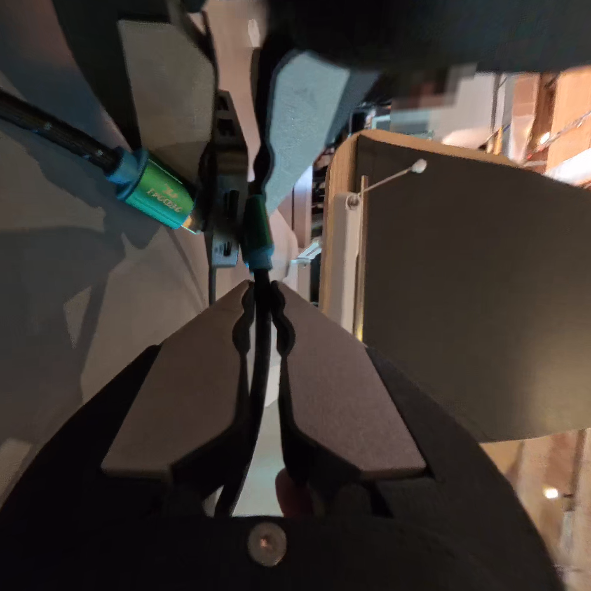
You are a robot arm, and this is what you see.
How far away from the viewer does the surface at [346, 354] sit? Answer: 9.4 cm
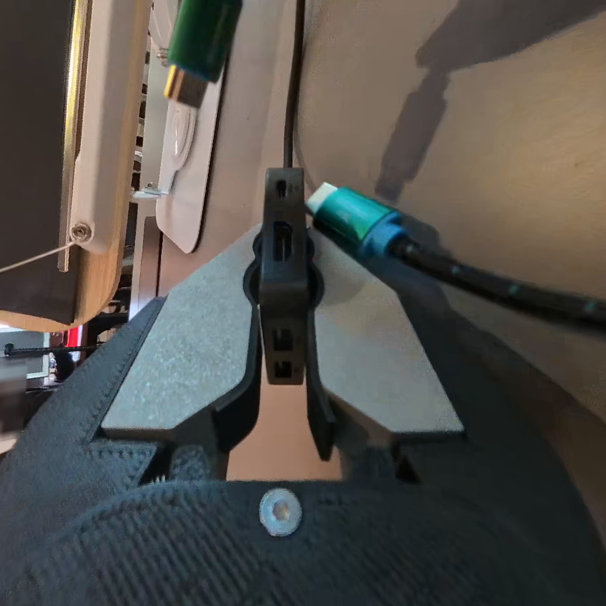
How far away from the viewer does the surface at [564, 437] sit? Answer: 9.3 cm
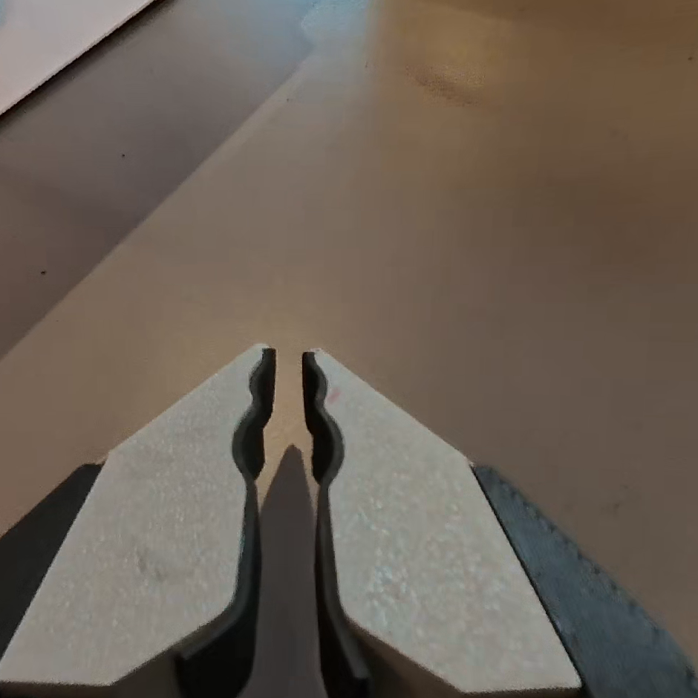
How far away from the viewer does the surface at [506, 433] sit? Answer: 17.8 cm
